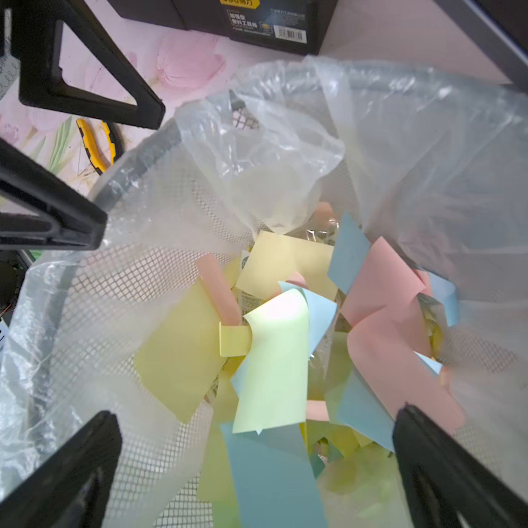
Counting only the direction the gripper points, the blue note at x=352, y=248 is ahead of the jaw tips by 13cm.
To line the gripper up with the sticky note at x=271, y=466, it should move 1cm right and 8cm down.
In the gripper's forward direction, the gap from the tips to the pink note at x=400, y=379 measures 8cm.
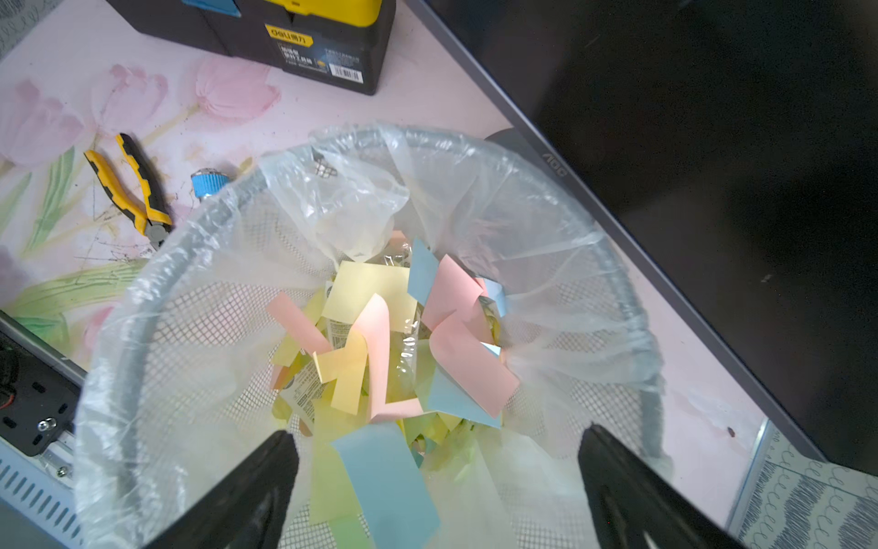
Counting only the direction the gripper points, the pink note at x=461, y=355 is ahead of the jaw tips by 13cm.
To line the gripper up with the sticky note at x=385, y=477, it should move 3cm left and 10cm down.
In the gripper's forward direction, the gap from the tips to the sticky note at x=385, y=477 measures 5cm.
